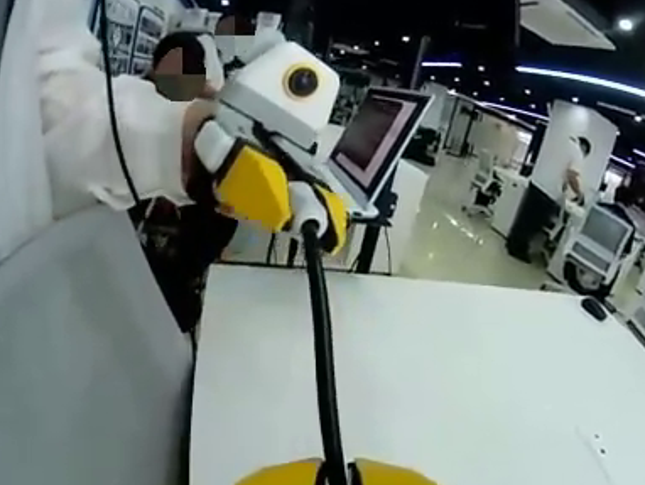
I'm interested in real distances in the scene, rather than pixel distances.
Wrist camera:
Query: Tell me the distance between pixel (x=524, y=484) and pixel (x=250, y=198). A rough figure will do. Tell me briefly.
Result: Straight line: 18 inches.
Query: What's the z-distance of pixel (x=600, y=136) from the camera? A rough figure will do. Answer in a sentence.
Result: I'd say 176 inches.
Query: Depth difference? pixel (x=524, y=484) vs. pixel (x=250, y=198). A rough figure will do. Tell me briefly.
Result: Close to 6 inches.
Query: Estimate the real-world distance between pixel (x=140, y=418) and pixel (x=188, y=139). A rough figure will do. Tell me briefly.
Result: approx 10 inches
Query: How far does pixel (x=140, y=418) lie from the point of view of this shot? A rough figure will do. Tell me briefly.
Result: 11 inches or so.
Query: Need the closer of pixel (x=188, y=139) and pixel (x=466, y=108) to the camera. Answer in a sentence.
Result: Pixel (x=188, y=139) is nearer.
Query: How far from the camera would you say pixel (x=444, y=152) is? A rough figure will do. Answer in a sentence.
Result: I'd say 215 inches.
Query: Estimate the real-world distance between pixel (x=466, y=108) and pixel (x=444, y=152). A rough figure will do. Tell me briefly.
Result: Roughly 34 inches in a straight line.
